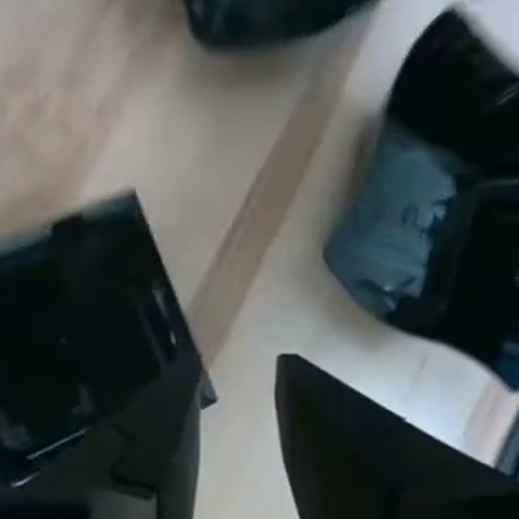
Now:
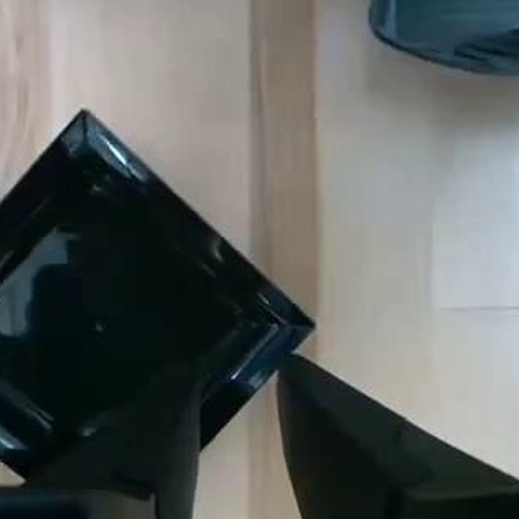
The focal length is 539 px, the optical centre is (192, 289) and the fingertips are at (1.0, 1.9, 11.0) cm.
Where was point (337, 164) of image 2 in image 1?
[251, 317]
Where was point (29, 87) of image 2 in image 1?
[87, 144]
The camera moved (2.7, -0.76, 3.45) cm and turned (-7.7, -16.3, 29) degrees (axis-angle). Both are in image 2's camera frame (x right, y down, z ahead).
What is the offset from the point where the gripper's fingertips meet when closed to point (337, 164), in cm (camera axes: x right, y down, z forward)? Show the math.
Match in image 1: (251, 317)
Lens distortion: small
Without the rotation = (251, 317) rotated by (7.7, 16.3, -29) degrees = (398, 171)
Parallax in x = 398 − 337 = 61 px
Pixels from centre = 398 − 192 = 206 px
Depth = (focal length × move right − pixels from centre × move ahead) / parallax = (539 × 2.7 − 206 × 3.45) / 61 = (1455.3 − 710.7) / 61 = 744.6 / 61 = 12.2 cm
Right of the camera = (x − centre x) × depth / focal length = (337 − 192) × 12.2 / 539 = 3.3 cm
Down from the camera = (y − centre y) × depth / focal length = (164 − 289) × 12.2 / 539 = -2.8 cm
Offset = (right, down, depth) − fingertips = (3.3, -2.8, 12.2) − (1.0, 1.9, 11.0) = (2.3, -4.7, 1.2) cm
Between the fingers? no
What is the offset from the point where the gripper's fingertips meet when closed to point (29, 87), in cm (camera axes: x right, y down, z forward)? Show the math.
Match in image 1: (87, 144)
Lens distortion: small
Without the rotation = (87, 144) rotated by (7.7, 16.3, -29) degrees = (159, 105)
Parallax in x = 159 − 29 = 130 px
Pixels from centre = 159 − 192 = -33 px
Depth = (focal length × move right − pixels from centre × move ahead) / parallax = (539 × 2.7 − (-33) × 3.45) / 130 = (1455.3 − (-113.85)) / 130 = 1569.15 / 130 = 12.1 cm
Right of the camera = (x − centre x) × depth / focal length = (29 − 192) × 12.1 / 539 = -3.7 cm
Down from the camera = (y − centre y) × depth / focal length = (87 − 289) × 12.1 / 539 = -4.5 cm
Offset = (right, down, depth) − fingertips = (-3.7, -4.5, 12.1) − (1.0, 1.9, 11.0) = (-4.7, -6.4, 1.1) cm
Between the fingers? no
